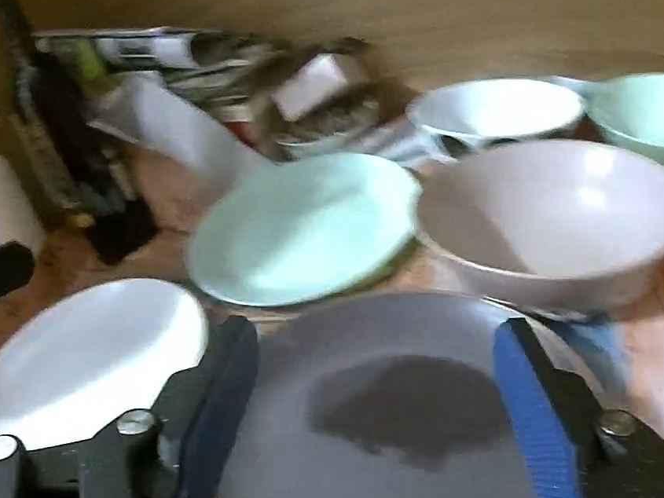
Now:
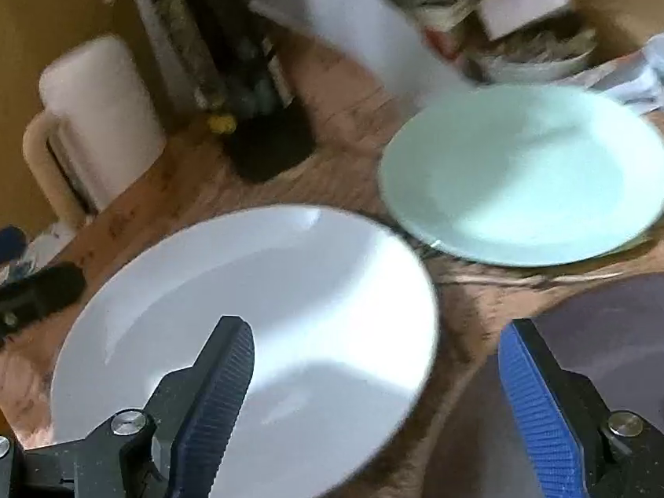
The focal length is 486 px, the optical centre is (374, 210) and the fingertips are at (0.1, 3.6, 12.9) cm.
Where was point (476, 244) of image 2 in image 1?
[256, 293]
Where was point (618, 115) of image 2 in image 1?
[388, 170]
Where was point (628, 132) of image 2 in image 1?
[392, 183]
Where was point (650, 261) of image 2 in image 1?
[386, 287]
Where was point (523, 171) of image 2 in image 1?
[305, 229]
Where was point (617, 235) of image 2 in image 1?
[363, 270]
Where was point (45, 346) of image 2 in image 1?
out of view
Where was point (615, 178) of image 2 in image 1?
[375, 224]
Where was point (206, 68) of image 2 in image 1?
[64, 177]
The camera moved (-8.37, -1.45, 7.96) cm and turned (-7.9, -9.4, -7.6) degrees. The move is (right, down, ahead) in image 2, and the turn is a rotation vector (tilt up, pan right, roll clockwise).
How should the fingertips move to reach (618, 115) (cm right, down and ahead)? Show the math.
Same point in image 1: (388, 170)
Lens distortion: too large to triangulate
Estimated depth ≈ 29.6 cm
Right of the camera ≈ 16.6 cm
Down from the camera ≈ -6.4 cm
From the fingertips = (right, down, depth) - fingertips = (16.6, -6.4, 29.6) - (0.1, 3.6, 12.9) = (16.5, -10.0, 16.7) cm
If I closed now, would that point be between the fingertips? no
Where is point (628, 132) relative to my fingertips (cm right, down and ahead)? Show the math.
Same point in image 1: (392, 183)
Lens distortion: too large to triangulate
Estimated depth ≈ 28.3 cm
Right of the camera ≈ 16.6 cm
Down from the camera ≈ -5.1 cm
From the fingertips = (right, down, depth) - fingertips = (16.6, -5.1, 28.3) - (0.1, 3.6, 12.9) = (16.5, -8.7, 15.4) cm
If I closed now, would that point be between the fingertips? no
